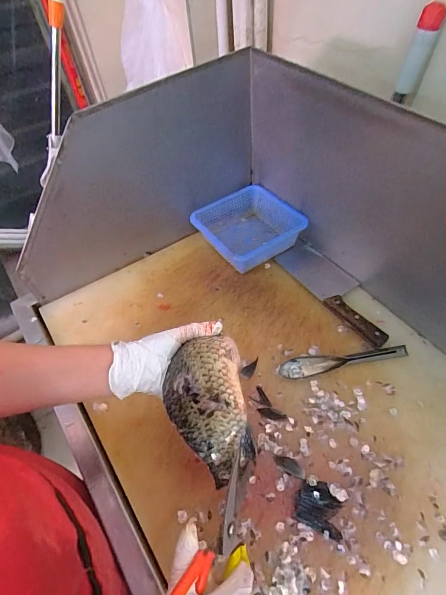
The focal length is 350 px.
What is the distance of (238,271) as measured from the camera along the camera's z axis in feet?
2.227

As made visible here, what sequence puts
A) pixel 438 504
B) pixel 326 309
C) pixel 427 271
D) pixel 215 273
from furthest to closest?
pixel 215 273
pixel 326 309
pixel 427 271
pixel 438 504

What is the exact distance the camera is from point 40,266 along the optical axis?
1.976ft

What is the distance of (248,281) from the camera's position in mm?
668

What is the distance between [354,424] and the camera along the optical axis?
0.495 m

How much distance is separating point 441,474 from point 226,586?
31.4cm

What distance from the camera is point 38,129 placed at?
1112 mm

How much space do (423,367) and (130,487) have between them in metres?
0.459

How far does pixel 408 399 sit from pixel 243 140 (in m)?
0.555

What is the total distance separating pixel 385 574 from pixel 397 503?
78 mm

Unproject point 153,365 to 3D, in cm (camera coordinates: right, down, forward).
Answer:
(-8.3, 8.1, 41.1)

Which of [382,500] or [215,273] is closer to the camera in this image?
[382,500]

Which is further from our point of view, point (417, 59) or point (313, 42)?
point (313, 42)

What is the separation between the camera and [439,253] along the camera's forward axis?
48.2 centimetres

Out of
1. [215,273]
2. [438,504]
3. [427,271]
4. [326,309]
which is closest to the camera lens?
[438,504]

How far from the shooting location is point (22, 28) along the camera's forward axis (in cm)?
91.8

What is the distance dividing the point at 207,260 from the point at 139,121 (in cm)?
27.5

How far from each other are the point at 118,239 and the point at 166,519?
0.469 m

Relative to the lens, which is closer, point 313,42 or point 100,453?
point 100,453

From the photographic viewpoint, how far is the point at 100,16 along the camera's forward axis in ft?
2.861

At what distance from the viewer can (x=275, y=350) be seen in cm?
57.4

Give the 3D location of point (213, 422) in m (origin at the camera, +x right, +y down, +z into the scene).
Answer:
(-0.010, 0.129, 0.356)

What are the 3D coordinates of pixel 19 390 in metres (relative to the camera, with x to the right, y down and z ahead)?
(-0.206, 0.094, 0.348)
